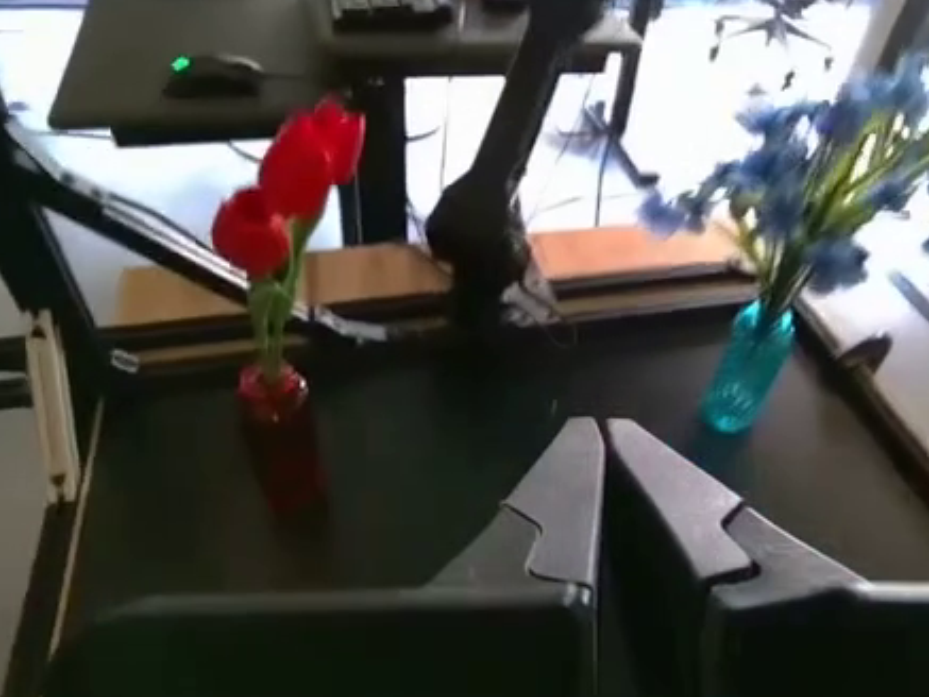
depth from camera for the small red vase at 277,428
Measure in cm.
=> 50 centimeters
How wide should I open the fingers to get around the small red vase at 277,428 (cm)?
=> 5 centimeters
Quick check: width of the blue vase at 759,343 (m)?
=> 0.05 meters
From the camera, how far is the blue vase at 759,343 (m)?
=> 0.61 meters
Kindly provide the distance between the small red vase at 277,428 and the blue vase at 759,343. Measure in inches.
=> 16 inches
